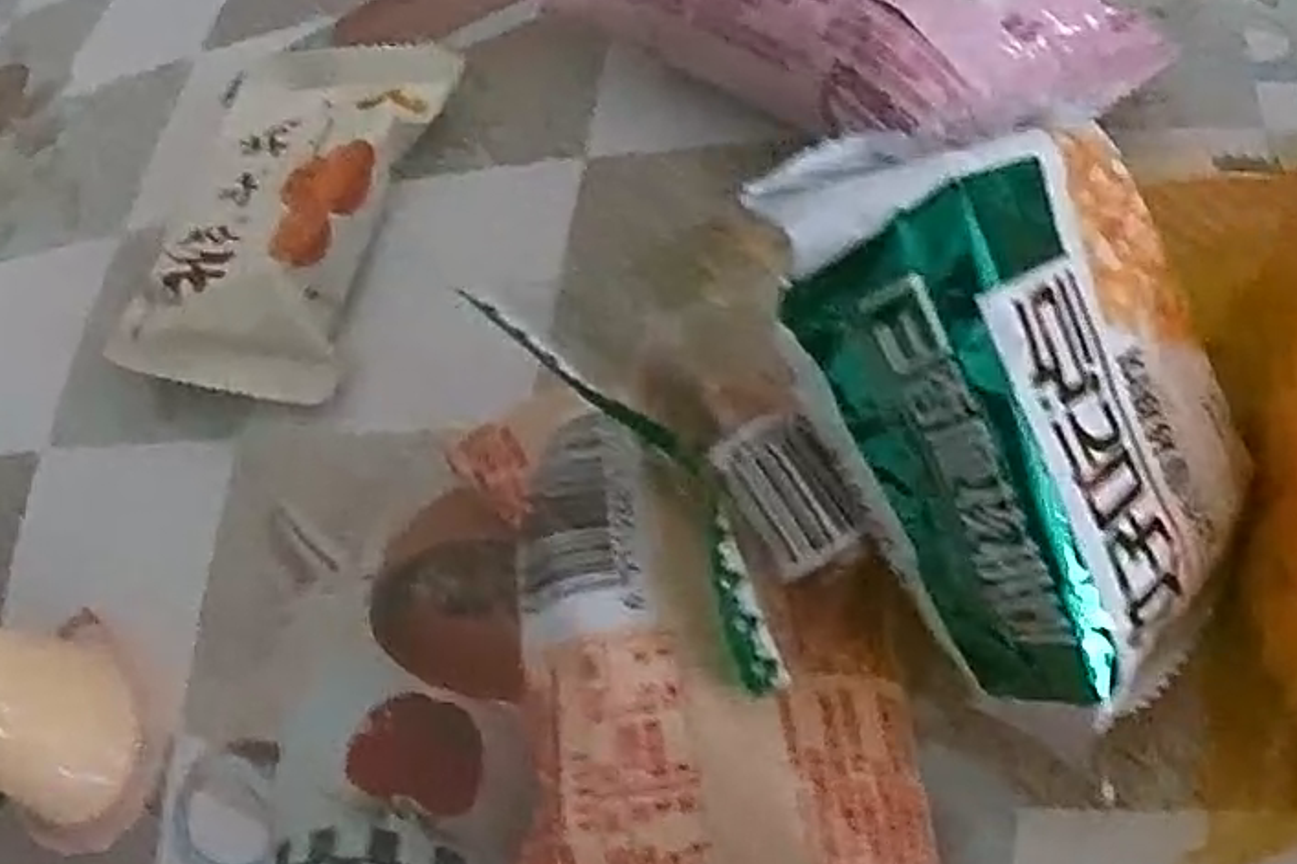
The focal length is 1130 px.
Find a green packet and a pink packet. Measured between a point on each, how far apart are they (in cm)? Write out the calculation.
Green packet: at (997, 354), depth ~ 11.0 cm
Pink packet: at (844, 15), depth ~ 16.7 cm
Offset across the image ~ 6.8 cm
Depth offset = 16.7 - 11.0 = 5.7 cm
Distance = sqrt(offset across the image**2 + depth offset**2) = sqrt(6.8**2 + 5.7**2) = 8.9 cm
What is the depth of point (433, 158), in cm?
22.4
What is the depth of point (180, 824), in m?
0.182
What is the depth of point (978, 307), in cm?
11.0
